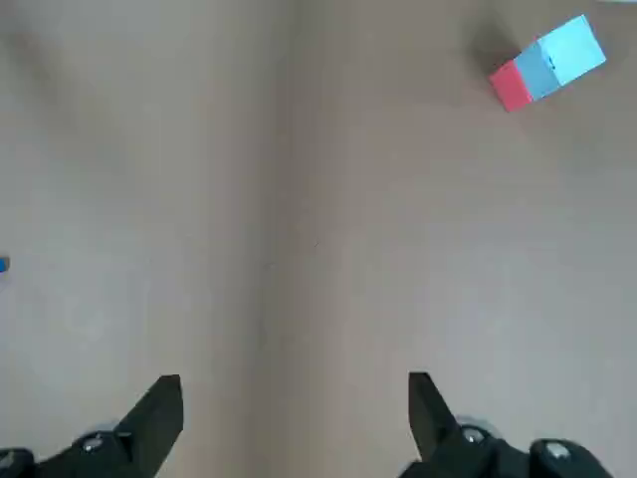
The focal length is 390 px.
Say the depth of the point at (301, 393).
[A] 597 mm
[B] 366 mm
A
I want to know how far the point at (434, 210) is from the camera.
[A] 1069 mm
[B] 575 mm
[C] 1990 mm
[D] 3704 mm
B
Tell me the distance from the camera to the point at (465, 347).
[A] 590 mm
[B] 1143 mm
A
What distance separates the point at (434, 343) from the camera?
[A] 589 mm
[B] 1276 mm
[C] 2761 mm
A
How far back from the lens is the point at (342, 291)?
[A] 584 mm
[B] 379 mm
A
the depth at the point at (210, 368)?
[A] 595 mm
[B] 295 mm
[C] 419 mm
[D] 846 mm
A
